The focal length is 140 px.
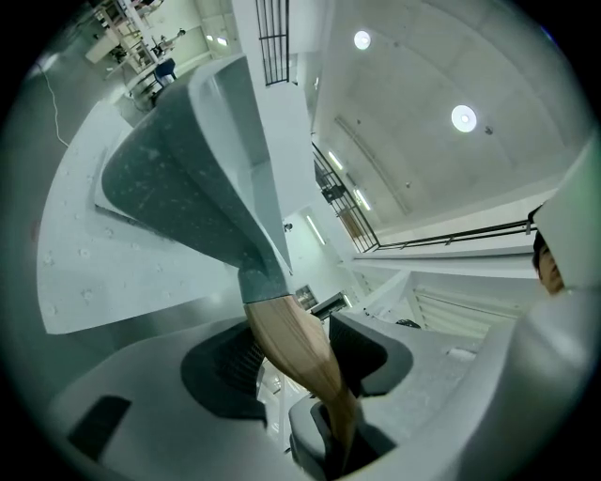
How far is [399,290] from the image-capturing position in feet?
5.57

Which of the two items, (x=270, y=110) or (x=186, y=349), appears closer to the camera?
(x=186, y=349)

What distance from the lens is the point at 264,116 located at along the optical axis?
197.1 centimetres

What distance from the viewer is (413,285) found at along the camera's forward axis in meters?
1.73

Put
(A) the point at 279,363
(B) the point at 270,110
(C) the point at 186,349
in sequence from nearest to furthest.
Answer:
(C) the point at 186,349 → (A) the point at 279,363 → (B) the point at 270,110

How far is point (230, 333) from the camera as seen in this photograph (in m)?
0.07

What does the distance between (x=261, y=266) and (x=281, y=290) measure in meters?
0.02

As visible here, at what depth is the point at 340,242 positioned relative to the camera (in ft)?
11.19

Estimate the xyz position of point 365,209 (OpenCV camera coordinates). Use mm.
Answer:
(1948, -940, 3951)

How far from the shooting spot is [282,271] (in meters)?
0.09

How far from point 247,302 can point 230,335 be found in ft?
0.07

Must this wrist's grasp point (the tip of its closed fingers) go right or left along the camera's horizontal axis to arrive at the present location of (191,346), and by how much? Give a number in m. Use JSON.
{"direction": "left", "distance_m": 0.060}

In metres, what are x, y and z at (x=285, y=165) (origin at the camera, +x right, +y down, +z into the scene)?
(-0.247, -1.219, 2.148)

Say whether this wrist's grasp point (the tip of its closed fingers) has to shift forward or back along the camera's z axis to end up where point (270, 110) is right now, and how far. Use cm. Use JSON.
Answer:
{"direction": "forward", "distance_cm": 186.7}

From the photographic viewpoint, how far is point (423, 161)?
1984 millimetres

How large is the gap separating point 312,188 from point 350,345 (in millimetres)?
2450

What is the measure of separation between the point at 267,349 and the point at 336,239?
3438mm

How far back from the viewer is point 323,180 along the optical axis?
10.725 ft

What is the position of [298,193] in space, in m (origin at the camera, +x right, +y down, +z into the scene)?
(-0.034, -0.772, 2.282)

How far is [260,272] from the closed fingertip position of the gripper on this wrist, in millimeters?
51

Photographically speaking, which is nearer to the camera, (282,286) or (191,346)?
(191,346)

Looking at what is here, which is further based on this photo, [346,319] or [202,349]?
[346,319]

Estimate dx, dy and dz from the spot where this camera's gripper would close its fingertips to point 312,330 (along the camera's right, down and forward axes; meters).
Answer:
(-0.001, 0.001, -0.032)

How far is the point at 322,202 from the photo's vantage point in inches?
127.83

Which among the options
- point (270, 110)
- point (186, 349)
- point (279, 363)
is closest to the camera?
point (186, 349)

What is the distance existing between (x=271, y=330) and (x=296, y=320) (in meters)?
0.02

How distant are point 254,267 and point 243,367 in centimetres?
6.9
